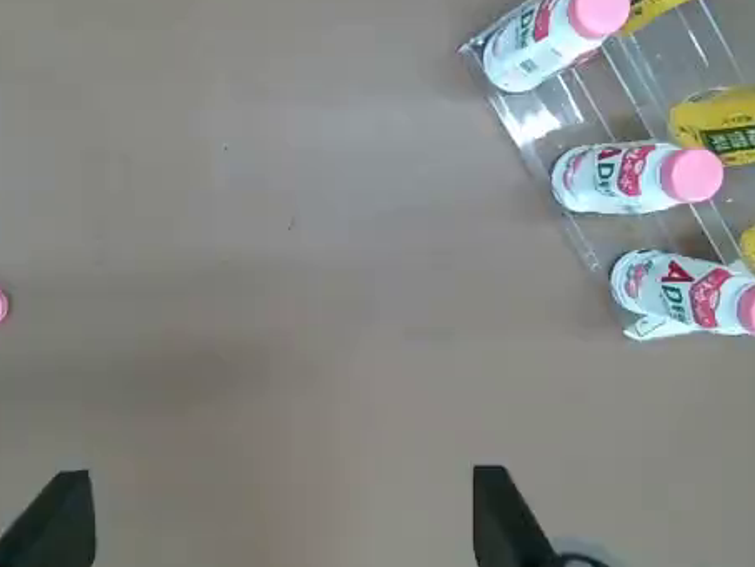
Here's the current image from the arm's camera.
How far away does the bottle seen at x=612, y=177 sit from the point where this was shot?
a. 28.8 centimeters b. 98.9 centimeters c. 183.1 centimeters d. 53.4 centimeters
d
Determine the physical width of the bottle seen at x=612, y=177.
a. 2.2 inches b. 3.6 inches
a
